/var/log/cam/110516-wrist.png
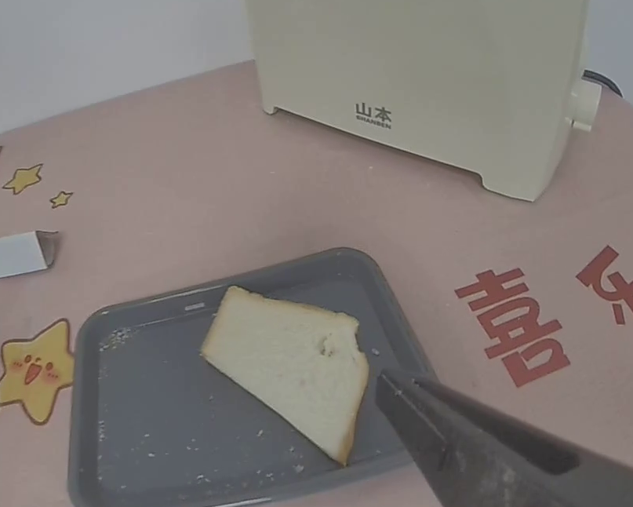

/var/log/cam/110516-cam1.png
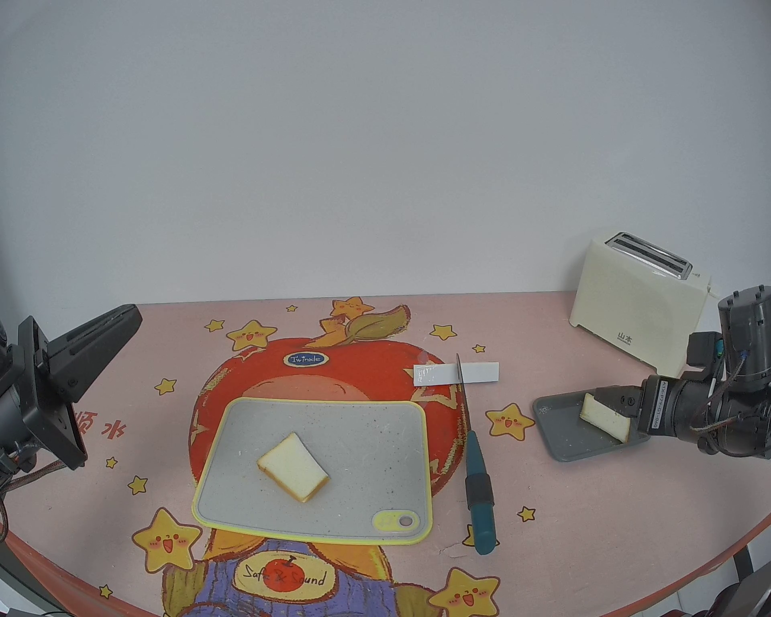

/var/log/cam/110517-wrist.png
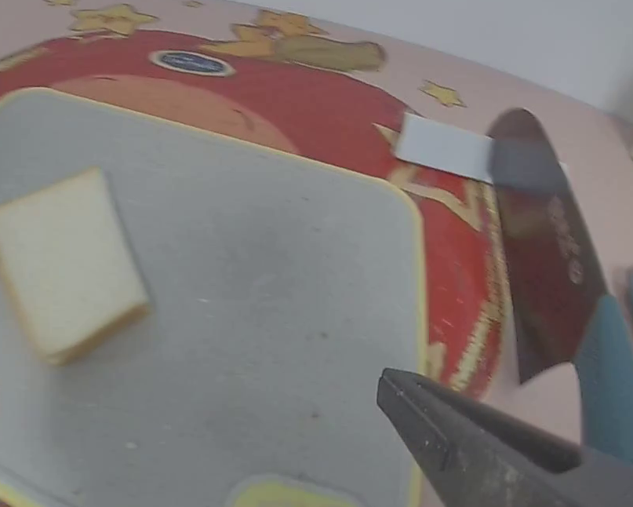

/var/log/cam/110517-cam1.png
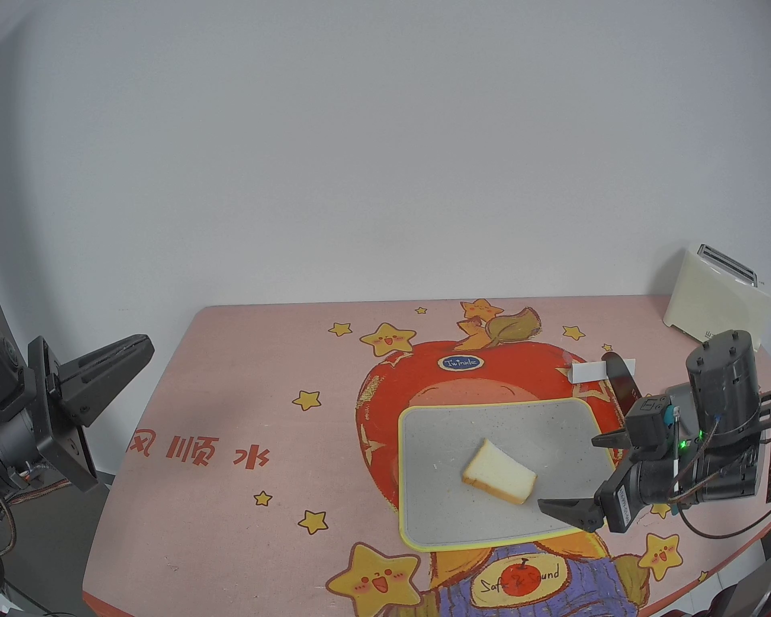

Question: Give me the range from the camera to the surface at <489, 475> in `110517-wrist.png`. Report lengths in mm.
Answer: It's roughly 74 millimeters from the lens.

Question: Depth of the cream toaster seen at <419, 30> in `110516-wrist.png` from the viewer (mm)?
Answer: 207 millimeters, roughly.

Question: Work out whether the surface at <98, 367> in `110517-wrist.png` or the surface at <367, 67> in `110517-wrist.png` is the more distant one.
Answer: The surface at <367, 67> in `110517-wrist.png` is farther.

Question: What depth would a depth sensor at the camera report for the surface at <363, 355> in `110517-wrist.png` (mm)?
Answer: Looks like 185 millimeters.

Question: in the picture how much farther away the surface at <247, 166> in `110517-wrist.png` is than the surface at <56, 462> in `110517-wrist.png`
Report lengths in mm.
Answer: The surface at <247, 166> in `110517-wrist.png` is farther by 127 millimeters.

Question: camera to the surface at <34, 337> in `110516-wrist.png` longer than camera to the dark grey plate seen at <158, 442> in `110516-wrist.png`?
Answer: yes

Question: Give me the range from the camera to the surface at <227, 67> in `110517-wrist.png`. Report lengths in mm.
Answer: Roughly 331 millimeters.

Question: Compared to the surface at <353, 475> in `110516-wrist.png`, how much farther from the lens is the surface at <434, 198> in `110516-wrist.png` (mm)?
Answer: I'd say 100 millimeters.

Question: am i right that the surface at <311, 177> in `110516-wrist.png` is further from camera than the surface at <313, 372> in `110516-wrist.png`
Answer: yes

